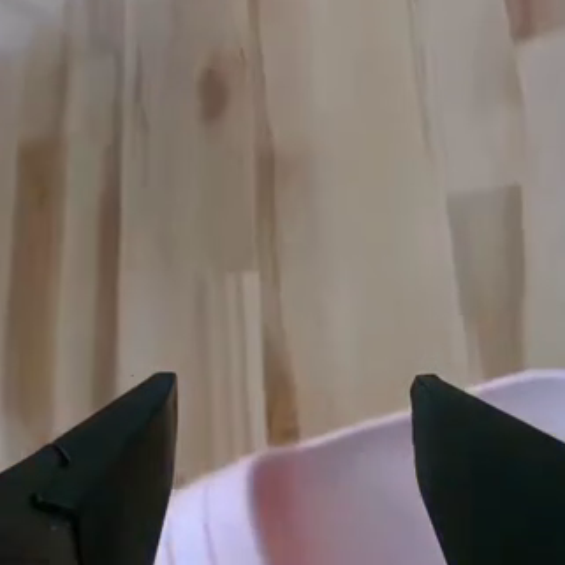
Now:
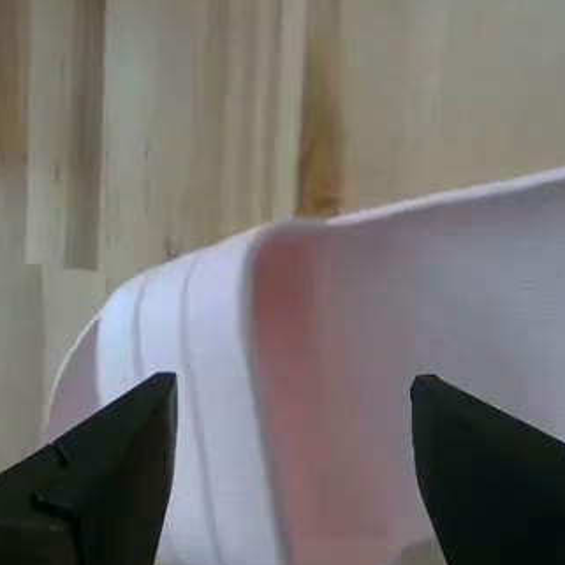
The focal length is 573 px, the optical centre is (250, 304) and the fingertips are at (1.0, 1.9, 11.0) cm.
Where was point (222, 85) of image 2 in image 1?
[207, 357]
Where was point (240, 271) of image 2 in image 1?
[247, 488]
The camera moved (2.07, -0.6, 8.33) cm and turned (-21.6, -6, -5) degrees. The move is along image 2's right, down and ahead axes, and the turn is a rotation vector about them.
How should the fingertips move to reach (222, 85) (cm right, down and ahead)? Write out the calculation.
In image 1: (207, 357)
Lens distortion: small
With the camera's turn undone = (207, 357) rotated by (21.6, 6, 5) degrees = (272, 135)
Shift in x = 272 - 222 = 50 px
Pixels from centre = 272 - 250 = 22 px
Depth = (focal length * move right - pixels from centre * move ahead) / shift = (573 * 2.07 - 22 * 8.33) / 50 = (1186.11 - 183.26) / 50 = 1002.85 / 50 = 20.1 cm
Right of the camera = (x - centre x) * depth / focal length = (222 - 250) * 20.1 / 573 = -1.0 cm
Down from the camera = (y - centre y) * depth / focal length = (85 - 304) * 20.1 / 573 = -7.7 cm
Offset = (right, down, depth) - fingertips = (-1.0, -7.7, 20.1) - (1.0, 1.9, 11.0) = (-2.0, -9.6, 9.1) cm
Would closing now pinch that exact spot? no
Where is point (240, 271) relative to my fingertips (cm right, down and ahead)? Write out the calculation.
In image 1: (247, 488)
Lens distortion: small
With the camera's turn undone = (247, 488) rotated by (21.6, 6, 5) degrees = (300, 268)
Shift in x = 300 - 240 = 60 px
Pixels from centre = 300 - 250 = 50 px
Depth = (focal length * move right - pixels from centre * move ahead) / shift = (573 * 2.07 - 50 * 8.33) / 60 = (1186.11 - 416.5) / 60 = 769.61 / 60 = 12.8 cm
Right of the camera = (x - centre x) * depth / focal length = (240 - 250) * 12.8 / 573 = -0.2 cm
Down from the camera = (y - centre y) * depth / focal length = (271 - 304) * 12.8 / 573 = -0.7 cm
Offset = (right, down, depth) - fingertips = (-0.2, -0.7, 12.8) - (1.0, 1.9, 11.0) = (-1.2, -2.6, 1.8) cm
Would closing now pinch that exact spot? no
